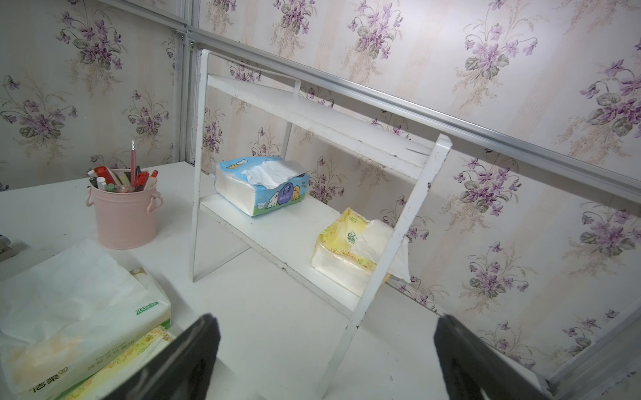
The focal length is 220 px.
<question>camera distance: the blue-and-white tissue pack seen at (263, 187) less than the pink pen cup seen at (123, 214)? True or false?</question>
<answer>True.</answer>
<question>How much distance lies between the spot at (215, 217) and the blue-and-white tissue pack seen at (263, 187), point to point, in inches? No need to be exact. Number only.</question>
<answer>3</answer>
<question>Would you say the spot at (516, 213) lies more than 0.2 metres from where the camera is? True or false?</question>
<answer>True.</answer>
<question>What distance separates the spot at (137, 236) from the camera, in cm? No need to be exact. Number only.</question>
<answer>44</answer>
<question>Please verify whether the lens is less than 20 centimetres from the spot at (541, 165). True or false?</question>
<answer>False.</answer>
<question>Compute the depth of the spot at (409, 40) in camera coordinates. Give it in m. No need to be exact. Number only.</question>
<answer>0.48</answer>
